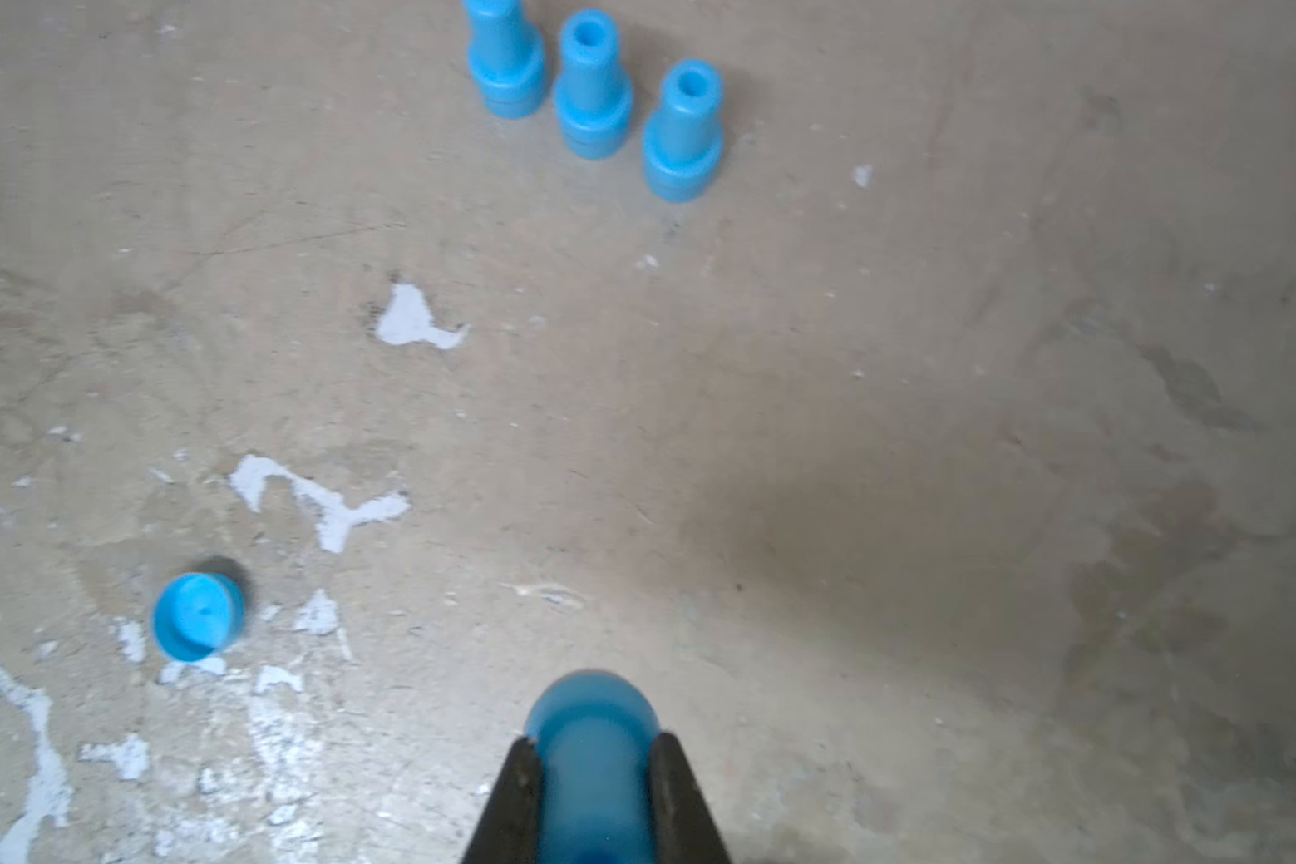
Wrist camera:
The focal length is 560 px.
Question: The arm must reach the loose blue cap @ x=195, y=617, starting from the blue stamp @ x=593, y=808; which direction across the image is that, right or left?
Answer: left

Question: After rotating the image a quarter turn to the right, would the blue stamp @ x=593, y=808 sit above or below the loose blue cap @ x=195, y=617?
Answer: below

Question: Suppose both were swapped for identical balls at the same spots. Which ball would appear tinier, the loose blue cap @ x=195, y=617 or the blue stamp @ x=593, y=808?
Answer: the loose blue cap

